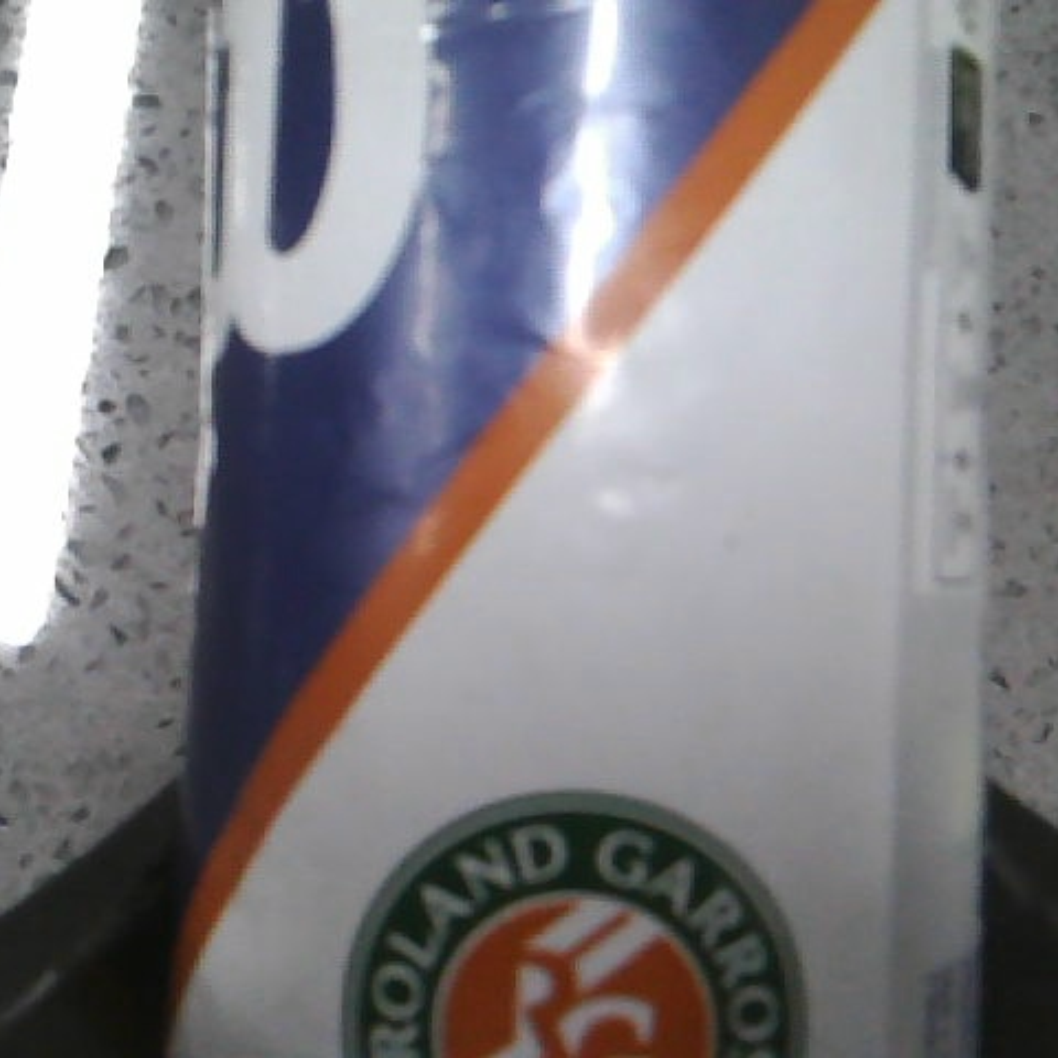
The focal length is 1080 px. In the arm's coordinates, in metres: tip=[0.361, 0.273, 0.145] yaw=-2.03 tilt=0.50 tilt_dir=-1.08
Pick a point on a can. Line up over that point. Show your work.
Can: at (591, 554)
Spot straight below the gripper: (520, 771)
Gap right in the picture ~ -0.015 m (measured in the arm's xy plane; from this camera angle, the point appears right of the landing spot)
Gap up in the picture ~ 0.026 m
Picture right, in the arm's axes = (cos(yaw), sin(yaw)) = (cos(-2.03), sin(-2.03)) = (-0.443, -0.896)
Picture up, in the arm's axes = (-sin(yaw), cos(yaw)) = (0.896, -0.443)
Move = gap right * picture right + gap up * picture up = -0.015 * (-0.443, -0.896) + 0.026 * (0.896, -0.443) = (0.030, 0.002) m
Goal = tip + move = (0.361, 0.273) + (0.030, 0.002) = (0.391, 0.275) m
Length of the move = sqrt(0.030**2 + 0.002**2) = 0.030 m
Lined up before moving (within 0.02 m)? 0.030 >= 0.02, so no
